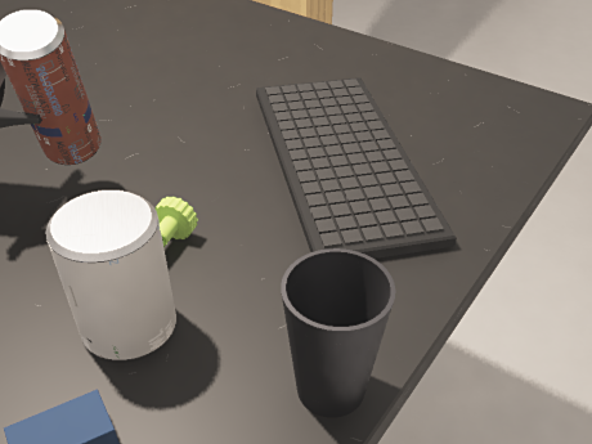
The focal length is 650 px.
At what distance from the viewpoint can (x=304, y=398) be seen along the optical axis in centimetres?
45.0

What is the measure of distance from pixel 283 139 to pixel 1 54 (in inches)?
11.32

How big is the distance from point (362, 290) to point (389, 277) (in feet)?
0.11

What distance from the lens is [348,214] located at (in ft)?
1.97

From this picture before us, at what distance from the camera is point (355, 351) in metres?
0.39

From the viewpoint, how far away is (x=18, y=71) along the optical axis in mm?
508

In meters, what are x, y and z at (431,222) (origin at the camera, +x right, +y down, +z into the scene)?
(0.124, 0.000, 0.591)

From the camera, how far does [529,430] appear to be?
1.46 metres

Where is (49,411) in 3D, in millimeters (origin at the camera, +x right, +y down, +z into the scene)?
(-164, 126, 430)

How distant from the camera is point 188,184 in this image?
0.66 metres

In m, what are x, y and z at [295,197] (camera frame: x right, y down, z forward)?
(0.000, -0.023, 0.624)

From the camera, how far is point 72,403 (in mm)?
434

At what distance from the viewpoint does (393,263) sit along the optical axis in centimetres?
57.4

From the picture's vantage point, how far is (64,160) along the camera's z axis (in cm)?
59.7

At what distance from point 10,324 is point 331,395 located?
0.874ft

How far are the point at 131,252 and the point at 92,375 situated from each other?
116mm
